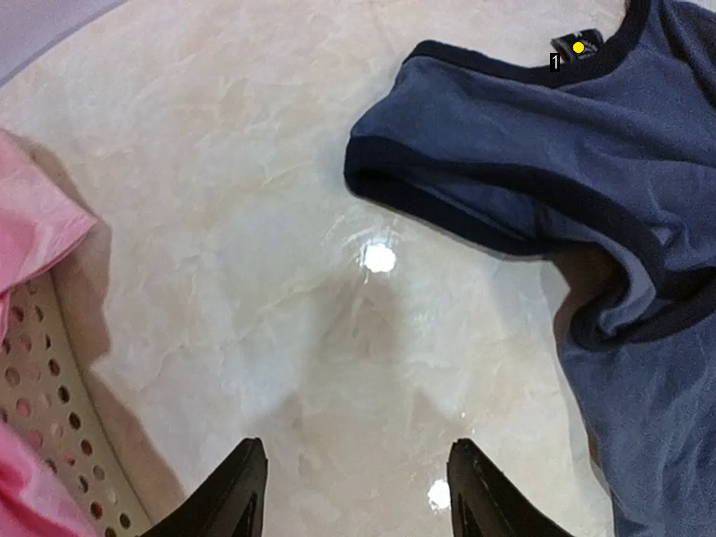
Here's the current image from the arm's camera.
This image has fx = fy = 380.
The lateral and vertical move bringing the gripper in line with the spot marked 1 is 0.130 meters right and 0.129 meters up.
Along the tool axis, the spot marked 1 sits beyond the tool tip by 0.147 meters.
